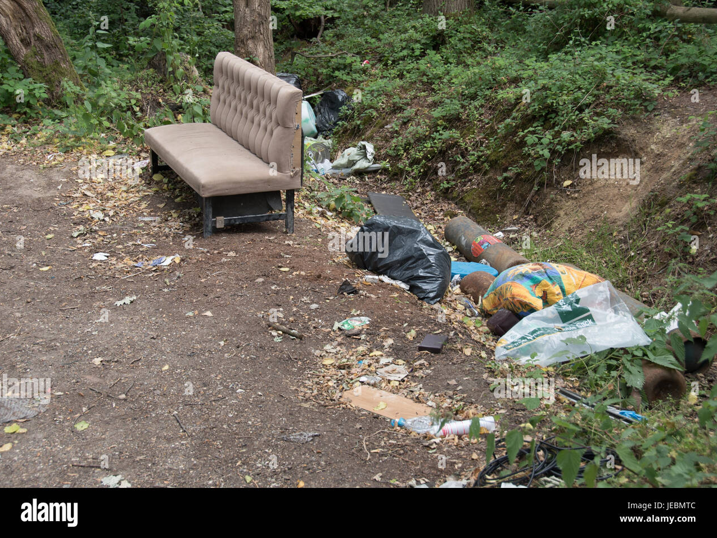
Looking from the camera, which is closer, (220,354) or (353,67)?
(220,354)

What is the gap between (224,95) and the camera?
6.96 m

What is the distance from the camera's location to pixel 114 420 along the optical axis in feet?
11.2

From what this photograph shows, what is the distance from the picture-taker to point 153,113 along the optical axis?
8256mm

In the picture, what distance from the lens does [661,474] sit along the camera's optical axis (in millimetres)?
2633

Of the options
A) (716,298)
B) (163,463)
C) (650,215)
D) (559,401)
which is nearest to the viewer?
(163,463)

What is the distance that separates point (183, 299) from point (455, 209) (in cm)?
418

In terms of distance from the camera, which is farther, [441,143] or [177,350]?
[441,143]

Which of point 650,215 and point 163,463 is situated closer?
point 163,463

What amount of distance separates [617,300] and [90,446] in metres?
3.61

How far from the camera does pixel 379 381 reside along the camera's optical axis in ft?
12.8

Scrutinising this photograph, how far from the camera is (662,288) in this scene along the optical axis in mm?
5228

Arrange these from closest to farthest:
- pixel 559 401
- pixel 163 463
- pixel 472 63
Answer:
pixel 163 463 < pixel 559 401 < pixel 472 63

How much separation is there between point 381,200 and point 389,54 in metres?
4.49

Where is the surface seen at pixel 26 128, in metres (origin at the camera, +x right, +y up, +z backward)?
(-4.42, 1.87, -8.01)

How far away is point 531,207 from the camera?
7091 mm

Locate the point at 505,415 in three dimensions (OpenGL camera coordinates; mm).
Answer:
(854, -846, -3493)

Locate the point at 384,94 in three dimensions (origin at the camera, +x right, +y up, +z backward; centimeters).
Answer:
(42, 285, -982)

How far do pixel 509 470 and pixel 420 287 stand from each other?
238 centimetres

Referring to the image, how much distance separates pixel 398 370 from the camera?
403 centimetres

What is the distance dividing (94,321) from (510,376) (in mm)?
2994

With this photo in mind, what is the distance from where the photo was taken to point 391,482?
2.99 m
